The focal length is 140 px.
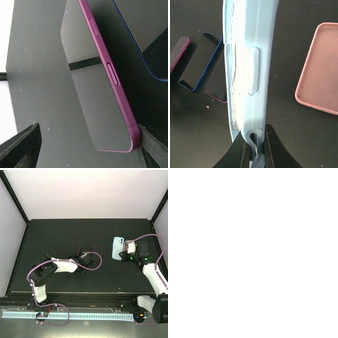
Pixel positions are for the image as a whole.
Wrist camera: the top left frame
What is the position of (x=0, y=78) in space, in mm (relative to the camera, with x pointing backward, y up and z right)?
(-622, 23, -373)

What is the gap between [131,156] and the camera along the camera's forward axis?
111mm

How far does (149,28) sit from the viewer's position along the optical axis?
0.284 feet

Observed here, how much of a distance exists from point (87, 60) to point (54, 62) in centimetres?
11.1

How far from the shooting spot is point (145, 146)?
78 millimetres

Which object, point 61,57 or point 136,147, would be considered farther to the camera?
point 61,57

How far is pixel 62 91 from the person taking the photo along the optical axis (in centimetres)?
19.8

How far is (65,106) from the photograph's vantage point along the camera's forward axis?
193 millimetres

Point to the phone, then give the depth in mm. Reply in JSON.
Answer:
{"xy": [90, 87], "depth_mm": 119}

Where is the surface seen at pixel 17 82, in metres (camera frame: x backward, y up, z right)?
(-0.433, 0.006, -0.208)

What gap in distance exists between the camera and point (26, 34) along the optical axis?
1.077 ft

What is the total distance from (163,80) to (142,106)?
2.6cm

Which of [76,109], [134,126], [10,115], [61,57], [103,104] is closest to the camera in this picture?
[134,126]

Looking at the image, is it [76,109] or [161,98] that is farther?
[76,109]

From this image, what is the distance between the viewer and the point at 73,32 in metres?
0.133

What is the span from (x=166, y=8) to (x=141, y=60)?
3.4 centimetres

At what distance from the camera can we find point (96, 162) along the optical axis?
0.480 ft

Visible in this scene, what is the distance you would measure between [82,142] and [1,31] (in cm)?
49.4
